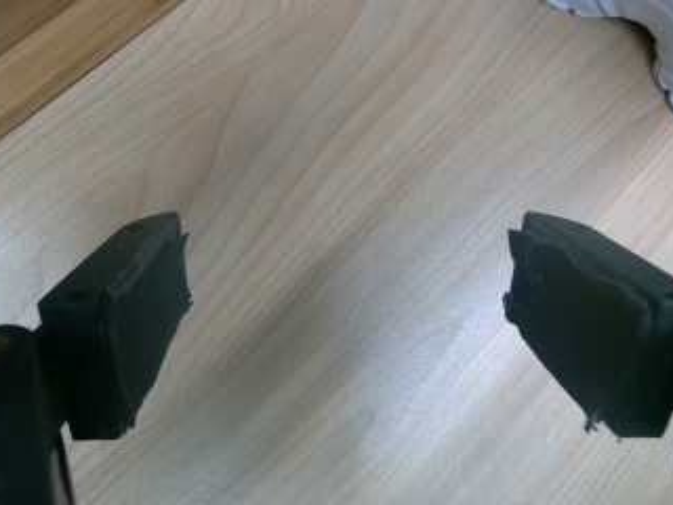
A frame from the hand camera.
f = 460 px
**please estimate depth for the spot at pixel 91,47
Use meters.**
0.178 meters.

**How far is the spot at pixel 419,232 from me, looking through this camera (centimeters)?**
Roughly 18.9 centimeters from the viewpoint.

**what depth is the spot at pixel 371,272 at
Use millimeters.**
I'd estimate 184 millimeters.

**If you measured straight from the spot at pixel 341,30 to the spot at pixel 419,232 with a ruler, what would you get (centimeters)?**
It comes to 9.7 centimeters.

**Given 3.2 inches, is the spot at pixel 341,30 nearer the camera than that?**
no

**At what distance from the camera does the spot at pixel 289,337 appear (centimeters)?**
17.5 centimeters from the camera.

